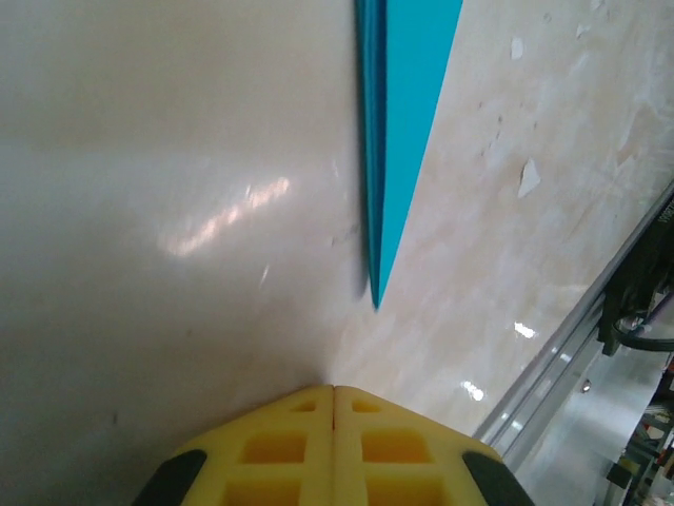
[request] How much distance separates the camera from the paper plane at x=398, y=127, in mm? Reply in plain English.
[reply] The paper plane at x=398, y=127 appears at a camera distance of 77mm.
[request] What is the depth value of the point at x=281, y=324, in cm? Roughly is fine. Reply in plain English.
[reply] The camera is separated from the point at x=281, y=324 by 8cm.
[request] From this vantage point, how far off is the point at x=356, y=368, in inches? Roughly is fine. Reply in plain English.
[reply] The depth of the point at x=356, y=368 is 4in.
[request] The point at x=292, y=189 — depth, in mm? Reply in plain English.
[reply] The range from the camera to the point at x=292, y=189 is 71mm.
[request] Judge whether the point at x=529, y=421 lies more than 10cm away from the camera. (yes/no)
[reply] yes
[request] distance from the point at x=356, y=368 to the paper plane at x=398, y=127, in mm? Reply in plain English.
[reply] The distance from the point at x=356, y=368 to the paper plane at x=398, y=127 is 56mm.
